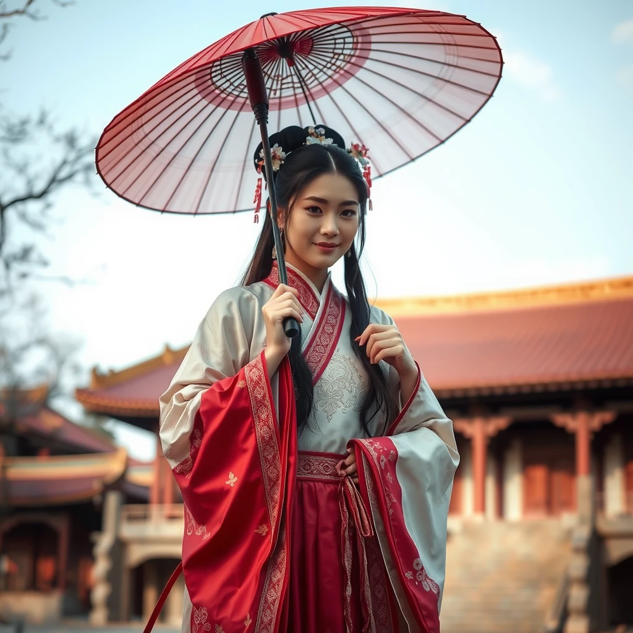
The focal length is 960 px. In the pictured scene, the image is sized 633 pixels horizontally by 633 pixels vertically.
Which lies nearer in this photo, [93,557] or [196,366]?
[196,366]

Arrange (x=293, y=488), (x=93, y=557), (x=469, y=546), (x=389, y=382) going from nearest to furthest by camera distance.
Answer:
(x=293, y=488) < (x=389, y=382) < (x=469, y=546) < (x=93, y=557)

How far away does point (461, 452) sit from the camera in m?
16.9

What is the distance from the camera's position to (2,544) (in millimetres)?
21719

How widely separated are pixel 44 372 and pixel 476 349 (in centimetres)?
1083

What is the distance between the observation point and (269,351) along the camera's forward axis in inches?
91.5

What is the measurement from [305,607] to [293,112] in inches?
60.4

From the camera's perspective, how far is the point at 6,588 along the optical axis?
21.2 metres

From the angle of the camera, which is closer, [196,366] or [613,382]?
[196,366]

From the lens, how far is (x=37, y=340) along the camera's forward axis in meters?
20.0

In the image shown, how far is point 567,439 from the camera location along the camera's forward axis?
1628 centimetres

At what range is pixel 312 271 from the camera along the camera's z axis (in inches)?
106

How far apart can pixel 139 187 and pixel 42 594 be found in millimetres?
19122

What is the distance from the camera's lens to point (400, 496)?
2363 millimetres

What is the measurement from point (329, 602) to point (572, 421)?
13582 millimetres

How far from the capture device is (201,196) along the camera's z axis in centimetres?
294

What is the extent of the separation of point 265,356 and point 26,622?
19.1m

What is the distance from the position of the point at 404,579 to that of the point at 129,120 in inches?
55.6

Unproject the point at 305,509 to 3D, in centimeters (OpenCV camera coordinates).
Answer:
(-3, 47, 236)

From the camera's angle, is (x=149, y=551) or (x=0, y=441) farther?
(x=0, y=441)

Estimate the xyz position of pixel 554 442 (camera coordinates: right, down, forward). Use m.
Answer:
(4.04, 2.14, 16.33)

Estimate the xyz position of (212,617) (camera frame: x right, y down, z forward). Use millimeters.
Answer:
(-234, 682, 2174)

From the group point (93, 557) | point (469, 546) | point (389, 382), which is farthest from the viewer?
point (93, 557)
